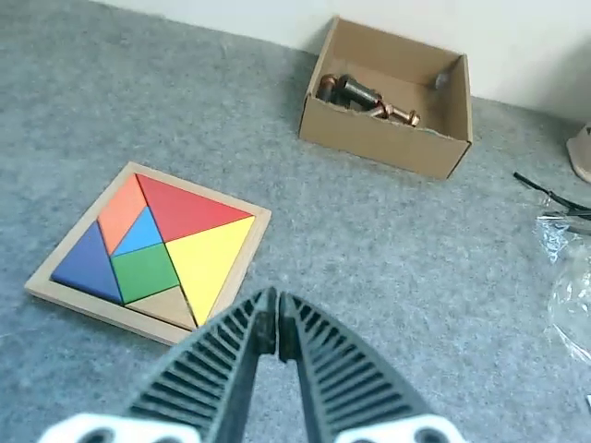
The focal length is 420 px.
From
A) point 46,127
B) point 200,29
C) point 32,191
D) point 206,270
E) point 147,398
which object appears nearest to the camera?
point 147,398

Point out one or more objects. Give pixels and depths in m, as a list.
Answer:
- yellow triangle (208, 259): 0.291 m
- red triangle (189, 208): 0.312 m
- tan triangle (164, 305): 0.266 m

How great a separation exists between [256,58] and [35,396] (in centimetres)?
37.4

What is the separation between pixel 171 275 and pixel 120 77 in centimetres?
22.9

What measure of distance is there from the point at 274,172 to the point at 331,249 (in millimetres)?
90

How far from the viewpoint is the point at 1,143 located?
0.328 metres

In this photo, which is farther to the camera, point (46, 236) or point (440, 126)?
point (440, 126)

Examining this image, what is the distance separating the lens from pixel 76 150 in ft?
1.108

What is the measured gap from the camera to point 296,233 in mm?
329

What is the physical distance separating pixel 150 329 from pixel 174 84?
255mm

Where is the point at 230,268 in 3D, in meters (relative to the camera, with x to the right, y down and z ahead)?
(-0.053, 0.032, 0.290)

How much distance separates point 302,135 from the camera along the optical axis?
1.296 ft

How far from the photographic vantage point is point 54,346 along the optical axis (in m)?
0.247

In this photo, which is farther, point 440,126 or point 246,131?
point 440,126

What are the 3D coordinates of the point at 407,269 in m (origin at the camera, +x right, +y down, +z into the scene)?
(0.081, 0.037, 0.329)

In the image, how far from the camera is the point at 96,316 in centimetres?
25.8

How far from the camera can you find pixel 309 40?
479 millimetres

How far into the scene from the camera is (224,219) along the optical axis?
313 millimetres
